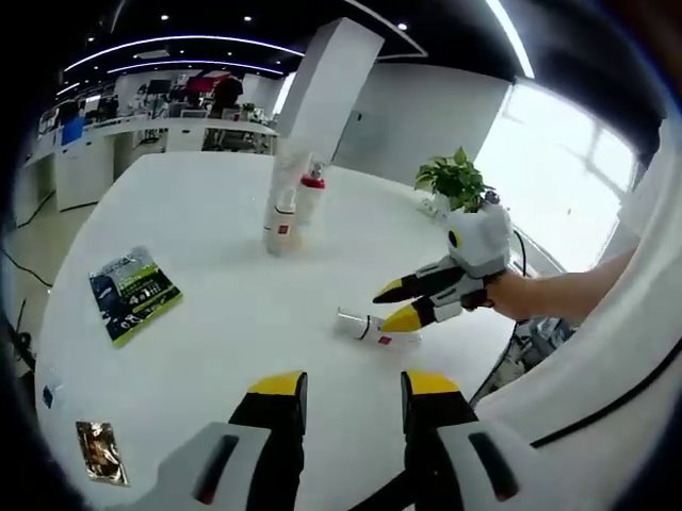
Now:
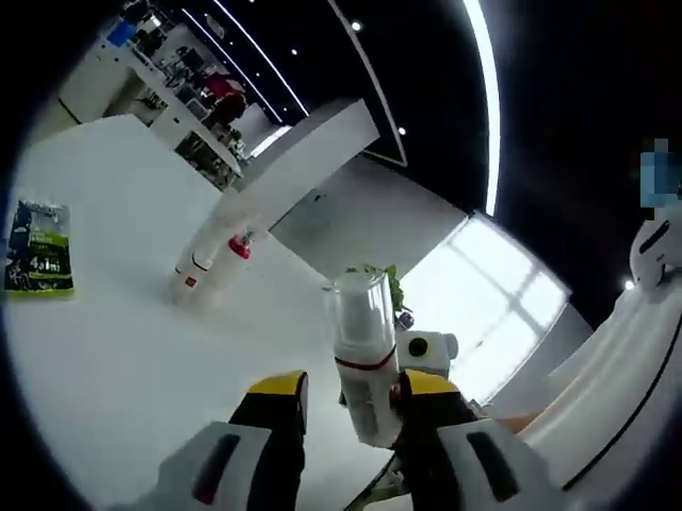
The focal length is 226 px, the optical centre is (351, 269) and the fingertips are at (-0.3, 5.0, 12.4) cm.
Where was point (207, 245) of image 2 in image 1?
[284, 192]
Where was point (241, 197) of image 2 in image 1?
[291, 141]
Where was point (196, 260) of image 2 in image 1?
[280, 208]
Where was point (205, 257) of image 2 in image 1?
[286, 202]
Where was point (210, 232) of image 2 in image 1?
[281, 181]
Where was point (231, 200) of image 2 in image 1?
[284, 147]
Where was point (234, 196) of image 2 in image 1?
[284, 143]
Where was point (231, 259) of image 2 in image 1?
[310, 195]
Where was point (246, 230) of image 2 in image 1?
[312, 165]
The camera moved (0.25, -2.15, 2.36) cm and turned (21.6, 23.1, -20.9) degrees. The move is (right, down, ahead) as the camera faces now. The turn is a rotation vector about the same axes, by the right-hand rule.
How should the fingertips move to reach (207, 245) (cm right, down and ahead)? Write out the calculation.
Match in image 1: (284, 192)
Lens distortion: too large to triangulate
Depth by eye ≈ 26.4 cm
Right of the camera ≈ -19.9 cm
Down from the camera ≈ -3.4 cm
Offset = (right, down, depth) − fingertips = (-19.9, -3.4, 26.4) − (-0.3, 5.0, 12.4) = (-19.6, -8.4, 14.0) cm
Between the fingers? no
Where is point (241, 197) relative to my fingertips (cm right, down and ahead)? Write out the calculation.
Match in image 1: (291, 141)
Lens distortion: too large to triangulate
Depth by eye ≈ 27.7 cm
Right of the camera ≈ -15.4 cm
Down from the camera ≈ -10.2 cm
Offset = (right, down, depth) − fingertips = (-15.4, -10.2, 27.7) − (-0.3, 5.0, 12.4) = (-15.1, -15.2, 15.3) cm
Between the fingers? no
